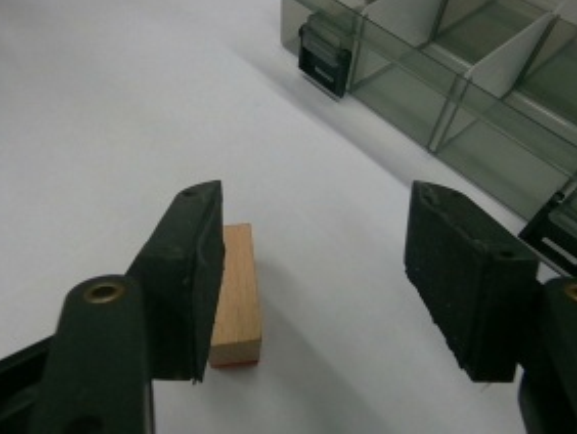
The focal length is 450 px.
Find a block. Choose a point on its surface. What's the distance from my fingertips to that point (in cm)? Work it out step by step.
Where the fingertips would meet: pixel (312, 213), depth ≈ 11.2 cm
Block: pixel (236, 297), depth ≈ 12.0 cm
Ahead = object depth − fingertip depth = 12.0 − 11.2 = 0.8 cm
Right of the fingertips ≈ -2.0 cm
Down from the fingertips ≈ 2.3 cm
Total distance = √(ahead² + right² + down²) = √(0.8² + (-2.0)² + 2.3²) = 3.2 cm
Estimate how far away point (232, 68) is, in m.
0.216
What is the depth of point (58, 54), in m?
0.220
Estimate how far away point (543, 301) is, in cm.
6.6
